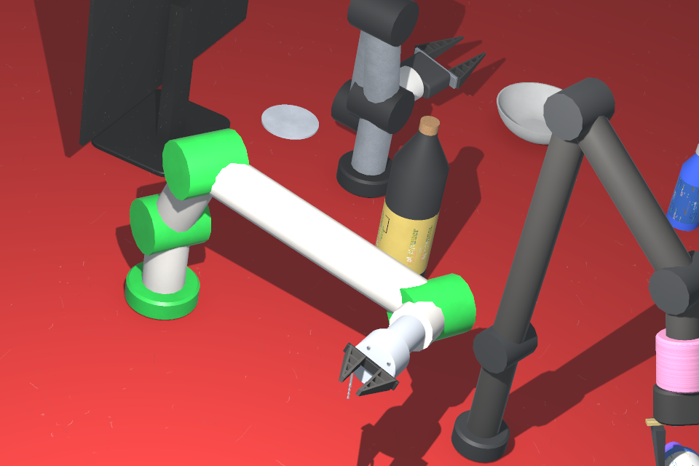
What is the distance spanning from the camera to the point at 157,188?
10.052 feet

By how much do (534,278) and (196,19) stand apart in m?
0.882

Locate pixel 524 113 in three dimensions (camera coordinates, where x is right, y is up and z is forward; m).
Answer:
(0.326, 0.223, 3.409)

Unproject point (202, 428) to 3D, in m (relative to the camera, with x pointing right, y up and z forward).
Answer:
(-0.211, -0.280, 2.626)

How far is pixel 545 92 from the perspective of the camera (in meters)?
3.418

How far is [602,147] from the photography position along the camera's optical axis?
2301mm

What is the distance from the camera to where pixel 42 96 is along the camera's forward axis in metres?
3.225

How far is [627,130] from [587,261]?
43.5 centimetres

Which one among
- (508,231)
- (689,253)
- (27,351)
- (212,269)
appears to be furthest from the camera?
(508,231)

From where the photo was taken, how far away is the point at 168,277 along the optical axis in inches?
109.31

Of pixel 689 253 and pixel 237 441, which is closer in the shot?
pixel 689 253

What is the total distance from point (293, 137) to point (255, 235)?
295mm

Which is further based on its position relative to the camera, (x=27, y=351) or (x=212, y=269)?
(x=212, y=269)

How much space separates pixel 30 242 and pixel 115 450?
476 mm

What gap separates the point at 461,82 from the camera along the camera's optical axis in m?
3.218

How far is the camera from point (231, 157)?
257.7cm

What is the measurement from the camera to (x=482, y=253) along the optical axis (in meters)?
3.057

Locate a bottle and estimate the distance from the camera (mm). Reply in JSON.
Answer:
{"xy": [414, 198], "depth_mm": 2815}
